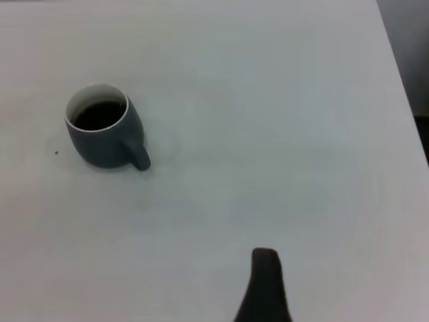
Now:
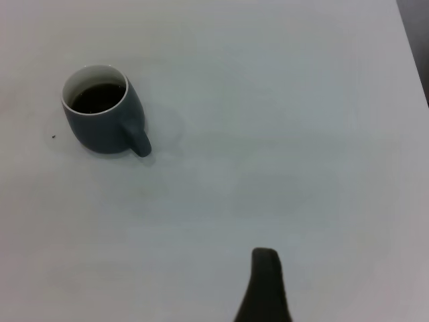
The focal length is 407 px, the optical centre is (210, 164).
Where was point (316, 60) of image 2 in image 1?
[306, 74]
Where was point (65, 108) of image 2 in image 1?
[68, 125]
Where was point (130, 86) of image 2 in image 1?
[130, 104]
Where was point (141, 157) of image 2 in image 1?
[141, 171]
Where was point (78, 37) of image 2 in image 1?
[78, 57]
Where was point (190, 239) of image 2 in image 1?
[189, 248]
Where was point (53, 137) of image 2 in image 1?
[56, 153]
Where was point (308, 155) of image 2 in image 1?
[300, 166]
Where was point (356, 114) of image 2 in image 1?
[345, 125]
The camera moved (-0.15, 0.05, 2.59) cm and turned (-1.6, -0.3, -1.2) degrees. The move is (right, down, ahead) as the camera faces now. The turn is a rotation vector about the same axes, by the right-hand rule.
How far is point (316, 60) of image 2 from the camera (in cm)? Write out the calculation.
Same point in image 1: (306, 74)
Lens distortion: small
Without the rotation = (306, 74) rotated by (1.6, 0.3, 1.2) degrees = (311, 64)
Disparity in x = 311 − 316 = -5 px, too small to triangulate
Depth ≈ 63.6 cm
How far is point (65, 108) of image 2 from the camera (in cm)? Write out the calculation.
Same point in image 1: (68, 125)
Lens distortion: small
Without the rotation = (68, 125) rotated by (1.6, 0.3, 1.2) degrees = (71, 111)
Disparity in x = 71 − 65 = 6 px, too small to triangulate
Depth ≈ 49.0 cm
